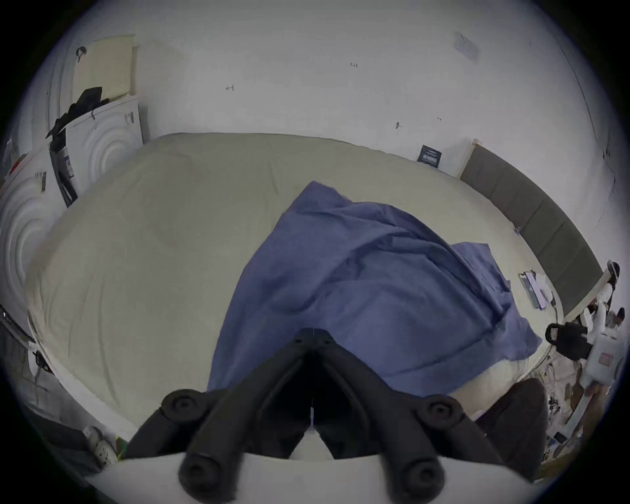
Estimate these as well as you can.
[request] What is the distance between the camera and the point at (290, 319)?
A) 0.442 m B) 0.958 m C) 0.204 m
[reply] C)
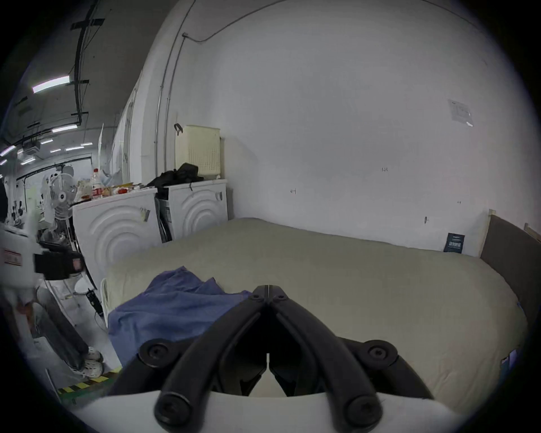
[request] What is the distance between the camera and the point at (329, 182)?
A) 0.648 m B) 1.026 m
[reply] B)
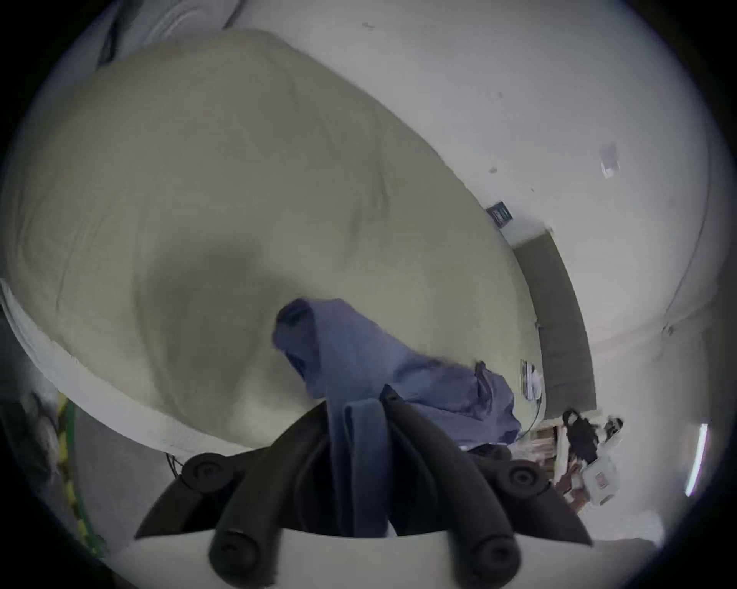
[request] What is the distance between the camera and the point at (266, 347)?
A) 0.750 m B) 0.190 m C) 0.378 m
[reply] B)
